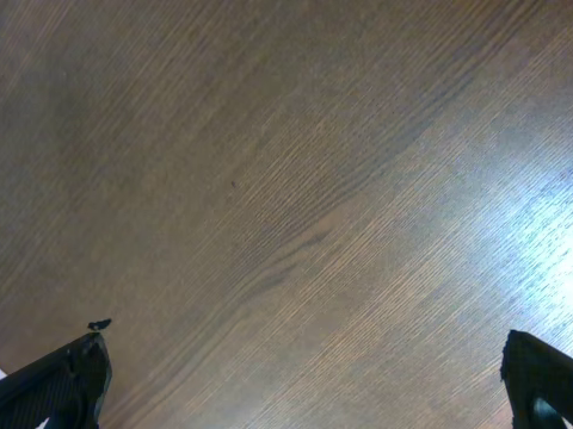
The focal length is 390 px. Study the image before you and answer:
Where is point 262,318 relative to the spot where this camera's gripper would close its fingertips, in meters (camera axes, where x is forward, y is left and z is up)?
(0.246, 0.023, -0.057)

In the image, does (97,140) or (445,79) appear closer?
(445,79)

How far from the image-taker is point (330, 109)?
30.6cm

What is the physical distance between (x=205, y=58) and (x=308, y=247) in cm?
17.4

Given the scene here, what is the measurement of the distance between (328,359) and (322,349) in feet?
0.034

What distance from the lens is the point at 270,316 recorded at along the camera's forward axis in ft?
1.115

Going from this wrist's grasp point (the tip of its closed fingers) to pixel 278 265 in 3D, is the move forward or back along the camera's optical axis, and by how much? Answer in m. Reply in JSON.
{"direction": "forward", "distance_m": 0.237}

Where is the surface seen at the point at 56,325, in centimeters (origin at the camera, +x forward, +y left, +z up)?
(36.3, 21.3, -10.4)

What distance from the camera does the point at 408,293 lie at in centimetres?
32.4

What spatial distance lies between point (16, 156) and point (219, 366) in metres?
0.257

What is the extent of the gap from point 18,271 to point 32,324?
0.172 ft

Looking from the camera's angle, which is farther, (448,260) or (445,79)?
(448,260)

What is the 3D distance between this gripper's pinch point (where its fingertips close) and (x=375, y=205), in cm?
23.5

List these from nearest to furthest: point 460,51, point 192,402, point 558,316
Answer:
point 460,51 < point 558,316 < point 192,402

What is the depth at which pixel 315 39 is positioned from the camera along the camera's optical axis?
299 mm

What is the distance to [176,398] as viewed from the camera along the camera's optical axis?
1.190 feet

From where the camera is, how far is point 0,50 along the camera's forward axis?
0.327 metres

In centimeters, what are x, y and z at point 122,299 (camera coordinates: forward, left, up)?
(35.2, 14.7, -7.7)

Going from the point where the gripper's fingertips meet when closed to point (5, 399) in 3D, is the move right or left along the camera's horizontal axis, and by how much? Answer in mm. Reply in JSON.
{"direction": "left", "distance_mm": 49}

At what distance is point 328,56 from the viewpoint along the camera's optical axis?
30.0cm

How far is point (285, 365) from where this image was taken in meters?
0.346

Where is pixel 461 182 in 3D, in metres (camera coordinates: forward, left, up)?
(0.305, -0.140, 0.025)

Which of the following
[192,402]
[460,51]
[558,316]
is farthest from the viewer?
[192,402]

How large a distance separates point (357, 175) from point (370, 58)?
0.091m

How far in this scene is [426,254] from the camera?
1.039 ft

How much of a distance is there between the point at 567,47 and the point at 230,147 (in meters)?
0.268
